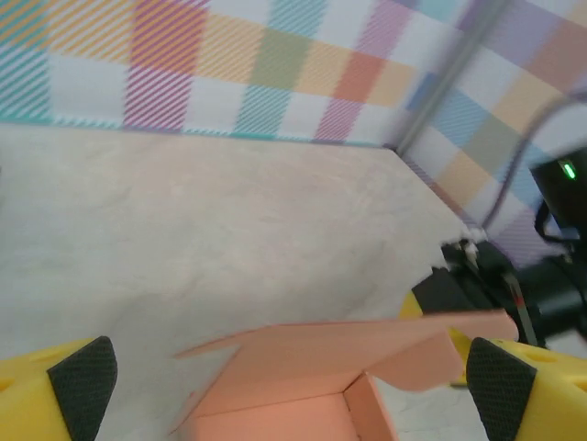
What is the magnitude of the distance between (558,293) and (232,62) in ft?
1.57

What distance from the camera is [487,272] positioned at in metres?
0.27

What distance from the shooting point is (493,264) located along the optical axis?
10.32 inches

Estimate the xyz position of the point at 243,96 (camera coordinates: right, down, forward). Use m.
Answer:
(-0.072, -0.201, 0.575)

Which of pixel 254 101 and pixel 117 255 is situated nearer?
pixel 117 255

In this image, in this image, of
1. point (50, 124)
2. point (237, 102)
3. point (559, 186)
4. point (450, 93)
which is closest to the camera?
point (559, 186)

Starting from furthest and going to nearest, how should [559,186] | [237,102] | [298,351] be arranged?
[237,102]
[559,186]
[298,351]

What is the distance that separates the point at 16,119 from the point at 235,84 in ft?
0.96

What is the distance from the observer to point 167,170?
464 mm

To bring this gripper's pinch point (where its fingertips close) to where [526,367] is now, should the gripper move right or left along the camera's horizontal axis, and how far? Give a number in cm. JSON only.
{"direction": "right", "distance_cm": 4.7}

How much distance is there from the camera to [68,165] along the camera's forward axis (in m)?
0.41

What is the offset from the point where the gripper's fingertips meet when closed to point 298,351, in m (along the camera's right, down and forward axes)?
(0.005, 0.035, 0.104)

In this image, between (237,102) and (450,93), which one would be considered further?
(450,93)

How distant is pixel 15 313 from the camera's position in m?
0.27

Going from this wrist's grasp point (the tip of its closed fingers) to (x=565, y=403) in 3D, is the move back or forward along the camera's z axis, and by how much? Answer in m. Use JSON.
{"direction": "back", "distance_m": 0.030}

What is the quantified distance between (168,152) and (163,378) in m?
0.31

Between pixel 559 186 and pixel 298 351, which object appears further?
pixel 559 186

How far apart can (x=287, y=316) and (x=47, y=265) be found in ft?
0.74

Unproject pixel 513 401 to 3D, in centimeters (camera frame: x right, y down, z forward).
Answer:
(4.8, 3.8, 7.6)

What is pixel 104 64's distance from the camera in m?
0.45

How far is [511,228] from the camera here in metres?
0.68

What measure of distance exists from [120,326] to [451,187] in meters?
0.70

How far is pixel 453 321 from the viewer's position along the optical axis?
0.20 meters

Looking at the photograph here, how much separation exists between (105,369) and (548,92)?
77.2 cm

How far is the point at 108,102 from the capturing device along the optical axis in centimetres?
48.4

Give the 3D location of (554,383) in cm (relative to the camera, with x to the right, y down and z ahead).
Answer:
(4.9, 3.0, 6.6)

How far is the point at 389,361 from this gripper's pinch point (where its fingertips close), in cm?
20.6
